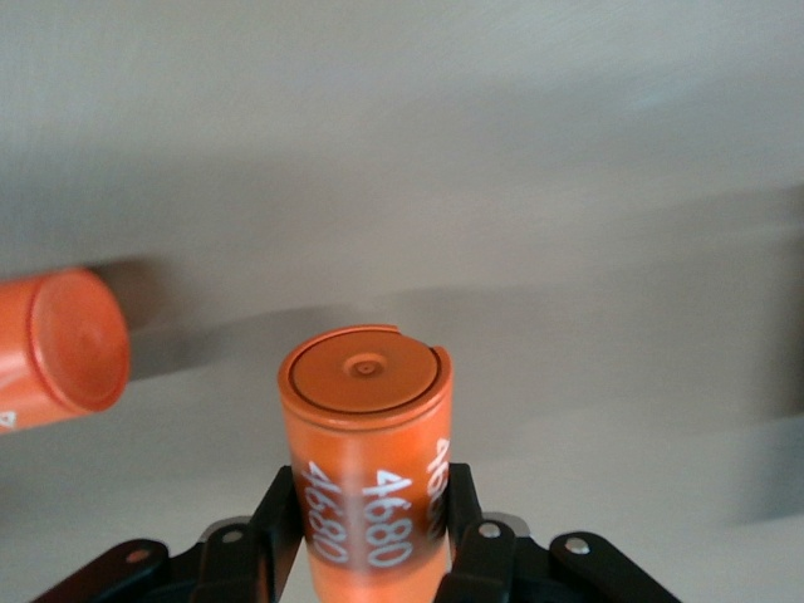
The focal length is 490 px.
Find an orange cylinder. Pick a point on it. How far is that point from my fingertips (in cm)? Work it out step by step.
Where the fingertips would meet: pixel (375, 491), depth ≈ 16.4 cm
Orange cylinder: pixel (364, 390), depth ≈ 12.1 cm
Ahead = object depth − fingertip depth = 12.1 − 16.4 = -4.3 cm
Right of the fingertips ≈ 0.0 cm
Down from the fingertips ≈ -4.2 cm
Straight-line distance = √(ahead² + right² + down²) = √((-4.3)² + 0.0² + (-4.2)²) = 6.0 cm
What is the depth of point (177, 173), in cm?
15.6
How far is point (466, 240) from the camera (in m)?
0.179
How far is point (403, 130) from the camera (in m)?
0.161
